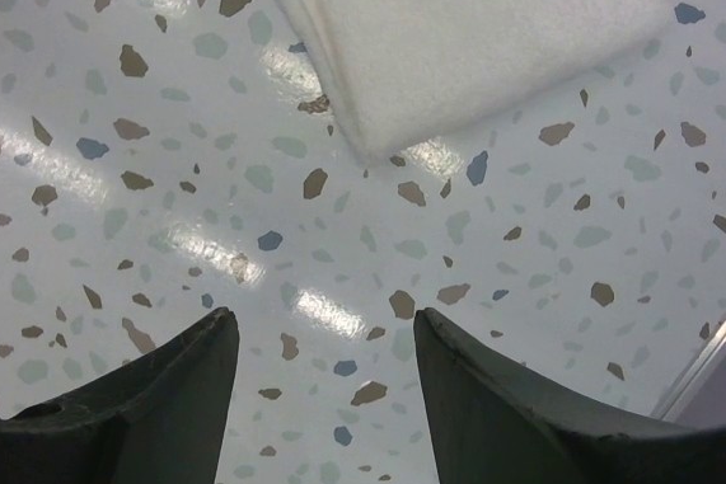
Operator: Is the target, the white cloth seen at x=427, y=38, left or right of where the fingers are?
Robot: Right.
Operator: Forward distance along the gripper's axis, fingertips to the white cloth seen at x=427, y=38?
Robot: 175 mm.
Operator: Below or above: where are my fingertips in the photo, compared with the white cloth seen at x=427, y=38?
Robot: Below.
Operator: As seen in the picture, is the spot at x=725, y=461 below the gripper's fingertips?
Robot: Yes.
